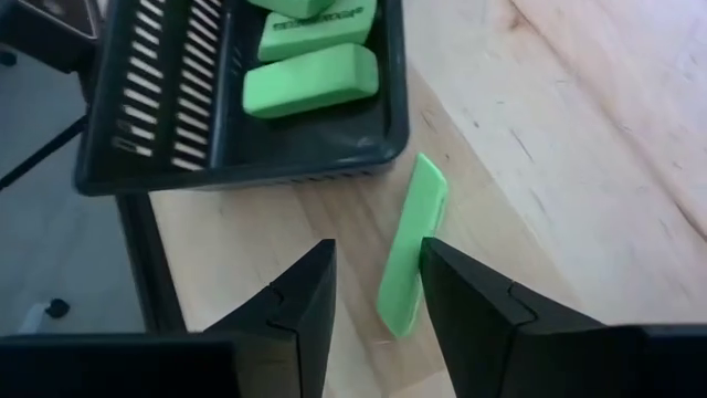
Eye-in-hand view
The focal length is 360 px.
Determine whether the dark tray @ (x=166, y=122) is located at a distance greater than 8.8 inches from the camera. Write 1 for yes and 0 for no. 0
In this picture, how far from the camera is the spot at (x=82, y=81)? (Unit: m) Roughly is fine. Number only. 0.21
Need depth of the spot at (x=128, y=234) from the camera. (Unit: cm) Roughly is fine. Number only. 18
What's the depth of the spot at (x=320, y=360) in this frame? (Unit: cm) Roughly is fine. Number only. 8
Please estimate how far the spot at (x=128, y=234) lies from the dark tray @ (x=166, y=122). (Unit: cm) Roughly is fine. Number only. 6
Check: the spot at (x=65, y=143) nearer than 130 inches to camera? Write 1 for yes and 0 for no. 1
